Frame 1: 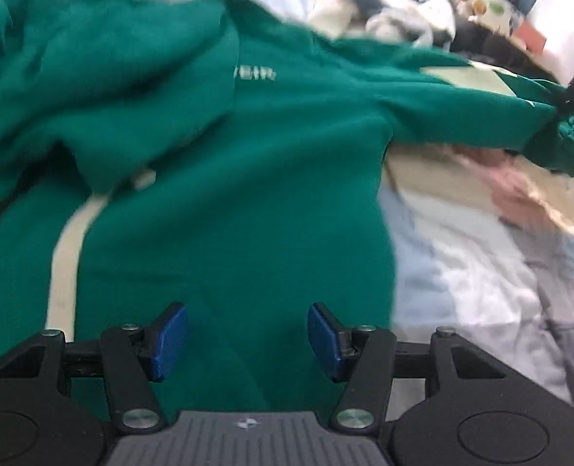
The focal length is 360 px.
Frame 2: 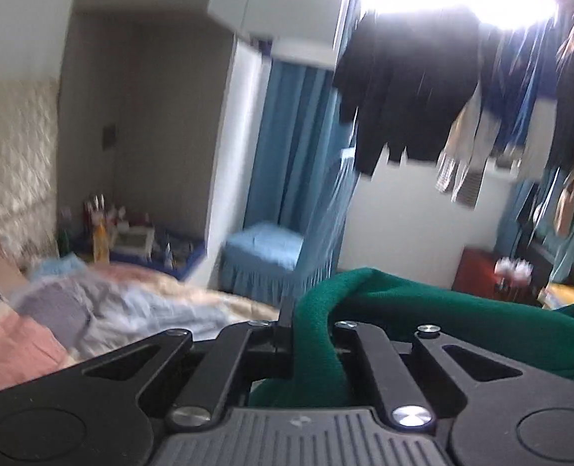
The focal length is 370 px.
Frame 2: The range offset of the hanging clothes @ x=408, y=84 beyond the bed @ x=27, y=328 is 679mm.
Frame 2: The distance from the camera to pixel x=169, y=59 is 1323mm.
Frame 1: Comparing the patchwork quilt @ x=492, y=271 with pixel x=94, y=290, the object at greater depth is the patchwork quilt @ x=492, y=271.
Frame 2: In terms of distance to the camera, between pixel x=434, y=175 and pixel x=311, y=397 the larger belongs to pixel x=434, y=175.
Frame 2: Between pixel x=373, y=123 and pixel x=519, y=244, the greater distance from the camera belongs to pixel x=519, y=244.
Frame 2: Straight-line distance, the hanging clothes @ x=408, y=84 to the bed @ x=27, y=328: 1396mm.
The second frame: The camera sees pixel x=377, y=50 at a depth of 1353mm.
